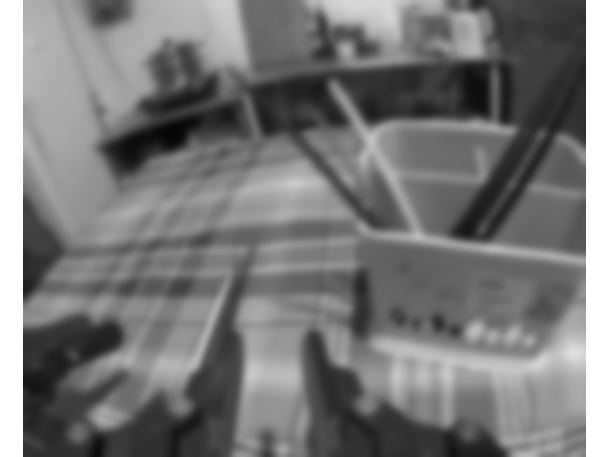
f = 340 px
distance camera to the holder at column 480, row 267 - 163 mm
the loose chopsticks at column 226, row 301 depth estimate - 314 mm
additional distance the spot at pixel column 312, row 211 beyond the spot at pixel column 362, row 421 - 330 mm
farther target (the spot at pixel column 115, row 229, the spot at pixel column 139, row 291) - the spot at pixel column 115, row 229
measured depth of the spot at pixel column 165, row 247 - 407 mm
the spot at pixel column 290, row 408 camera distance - 212 mm
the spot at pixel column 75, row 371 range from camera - 264 mm
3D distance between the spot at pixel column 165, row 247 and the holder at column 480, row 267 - 366 mm
